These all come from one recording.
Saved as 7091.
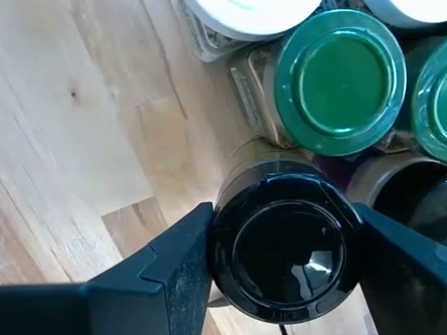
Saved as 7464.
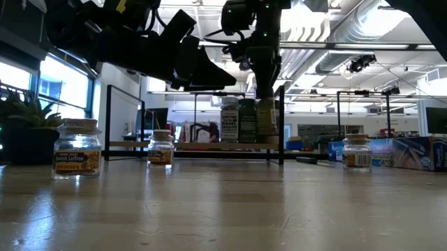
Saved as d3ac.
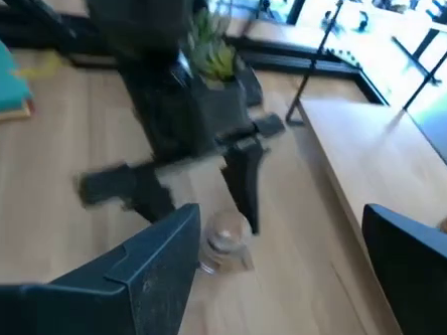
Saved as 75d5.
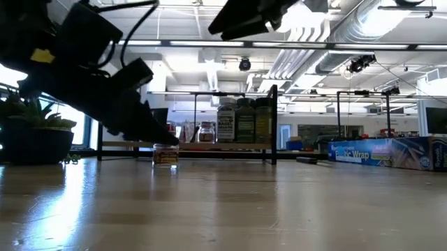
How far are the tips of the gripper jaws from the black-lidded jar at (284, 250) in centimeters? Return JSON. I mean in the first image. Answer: {"estimate_cm": 2.1}
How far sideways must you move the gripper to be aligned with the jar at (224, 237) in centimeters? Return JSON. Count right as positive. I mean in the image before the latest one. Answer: {"right_cm": -3.6}
